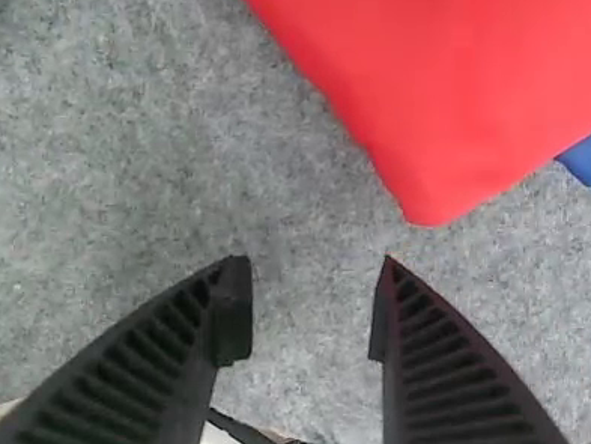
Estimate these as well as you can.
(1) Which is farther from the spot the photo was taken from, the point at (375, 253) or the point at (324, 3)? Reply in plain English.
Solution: Of the point at (375, 253) and the point at (324, 3), the one farther from the camera is the point at (375, 253).
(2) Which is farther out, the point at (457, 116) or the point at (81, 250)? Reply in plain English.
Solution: Ranking the point at (457, 116) and the point at (81, 250) by depth, the farther comes out as the point at (81, 250).
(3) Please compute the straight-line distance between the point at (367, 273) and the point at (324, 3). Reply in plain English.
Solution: The distance from the point at (367, 273) to the point at (324, 3) is 10.1 centimeters.
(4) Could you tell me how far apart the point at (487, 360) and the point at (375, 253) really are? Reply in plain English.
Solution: The point at (487, 360) and the point at (375, 253) sit about 13.9 centimeters from each other.
